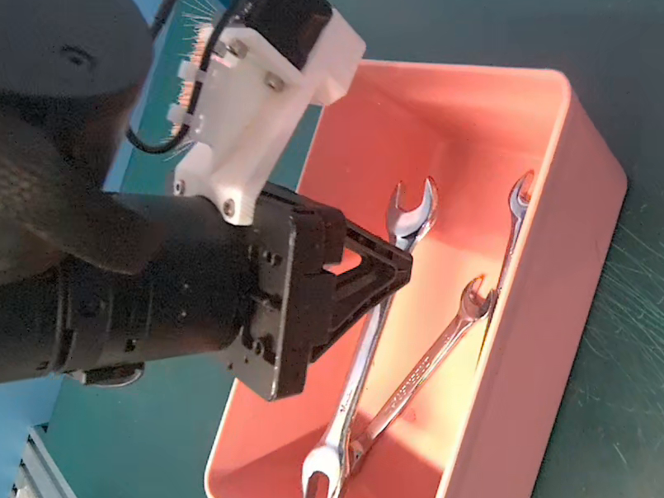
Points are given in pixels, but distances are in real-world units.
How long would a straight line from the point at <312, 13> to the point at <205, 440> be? 0.37 m.
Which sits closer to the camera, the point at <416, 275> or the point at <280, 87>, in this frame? The point at <280, 87>.
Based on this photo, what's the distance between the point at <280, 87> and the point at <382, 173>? 0.12 m.
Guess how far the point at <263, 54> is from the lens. 0.22 m.
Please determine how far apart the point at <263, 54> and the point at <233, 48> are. 0.01 m.
